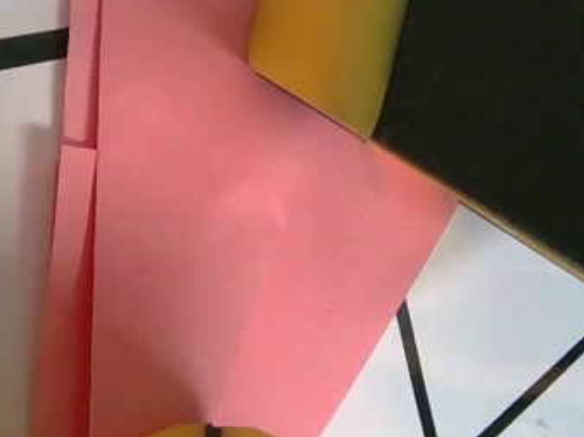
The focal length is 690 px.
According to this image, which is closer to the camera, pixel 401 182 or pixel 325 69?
pixel 325 69

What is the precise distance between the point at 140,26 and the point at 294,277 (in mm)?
47

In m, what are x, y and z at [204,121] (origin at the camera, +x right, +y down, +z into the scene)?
(-0.013, -0.014, 0.099)

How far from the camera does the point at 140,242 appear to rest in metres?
0.095

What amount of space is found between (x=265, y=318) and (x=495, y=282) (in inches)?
2.90

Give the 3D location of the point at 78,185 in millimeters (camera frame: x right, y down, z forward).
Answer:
(-29, -5, 91)

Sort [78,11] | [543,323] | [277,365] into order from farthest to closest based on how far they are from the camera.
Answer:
[543,323]
[277,365]
[78,11]

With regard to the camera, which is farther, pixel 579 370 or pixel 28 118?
pixel 579 370

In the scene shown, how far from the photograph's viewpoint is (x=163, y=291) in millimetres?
98

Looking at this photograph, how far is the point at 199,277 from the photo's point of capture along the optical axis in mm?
101

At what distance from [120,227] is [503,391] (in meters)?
0.109

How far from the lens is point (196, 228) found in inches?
3.93

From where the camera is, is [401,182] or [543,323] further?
[543,323]

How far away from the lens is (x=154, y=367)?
98 mm

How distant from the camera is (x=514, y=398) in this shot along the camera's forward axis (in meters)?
0.168

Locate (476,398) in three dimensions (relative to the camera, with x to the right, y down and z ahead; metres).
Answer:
(0.040, 0.040, 0.157)

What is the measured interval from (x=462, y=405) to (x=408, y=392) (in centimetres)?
1.9

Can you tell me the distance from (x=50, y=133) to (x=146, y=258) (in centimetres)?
2.2

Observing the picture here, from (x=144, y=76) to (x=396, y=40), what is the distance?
4.0 centimetres

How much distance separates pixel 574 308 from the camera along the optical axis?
191mm

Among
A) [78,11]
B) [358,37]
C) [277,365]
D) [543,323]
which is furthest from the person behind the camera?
[543,323]

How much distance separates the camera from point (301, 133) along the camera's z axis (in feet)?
0.363

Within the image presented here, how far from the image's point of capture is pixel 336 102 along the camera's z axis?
73 mm
